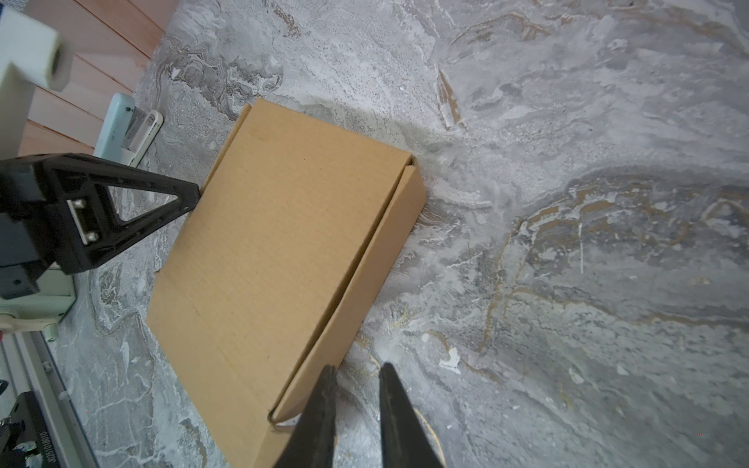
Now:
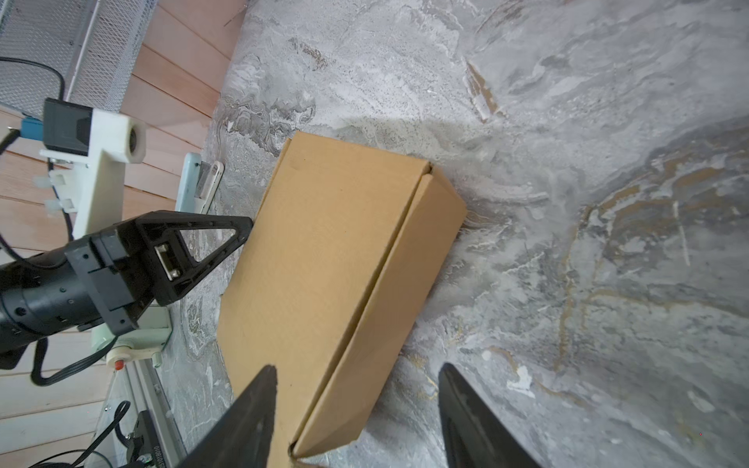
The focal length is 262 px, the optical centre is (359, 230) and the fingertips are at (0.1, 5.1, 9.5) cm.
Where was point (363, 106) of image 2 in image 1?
[335, 87]
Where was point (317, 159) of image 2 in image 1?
[287, 132]
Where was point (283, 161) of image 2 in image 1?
[242, 127]
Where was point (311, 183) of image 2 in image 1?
[277, 155]
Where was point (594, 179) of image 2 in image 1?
[528, 196]
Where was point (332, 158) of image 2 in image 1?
[307, 134]
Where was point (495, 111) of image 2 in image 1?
[458, 121]
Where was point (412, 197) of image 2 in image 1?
[397, 184]
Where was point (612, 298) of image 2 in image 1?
[528, 295]
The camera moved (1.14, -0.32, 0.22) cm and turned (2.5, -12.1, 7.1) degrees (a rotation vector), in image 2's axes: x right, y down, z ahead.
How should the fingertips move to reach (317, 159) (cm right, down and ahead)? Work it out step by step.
Same point in image 1: (287, 132)
Lens distortion: small, but non-square pixels can throw off triangulation
Depth by eye ≈ 18.5 cm
Right of the camera ≈ -3.0 cm
Down from the camera ≈ -4.7 cm
From the fingertips = (right, down, depth) - fingertips = (-3.0, -4.7, 18.5) - (0.1, 5.1, 9.5) = (-3.1, -9.8, 9.0) cm
Between the fingers? no
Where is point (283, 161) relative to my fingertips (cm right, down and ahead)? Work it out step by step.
Same point in image 1: (242, 127)
Lens distortion: small, but non-square pixels can throw off triangulation
Depth by eye ≈ 22.3 cm
Right of the camera ≈ -6.4 cm
Down from the camera ≈ -5.5 cm
From the fingertips = (right, down, depth) - fingertips = (-6.4, -5.5, 22.3) - (0.1, 5.1, 9.5) = (-6.5, -10.6, 12.8) cm
Between the fingers? no
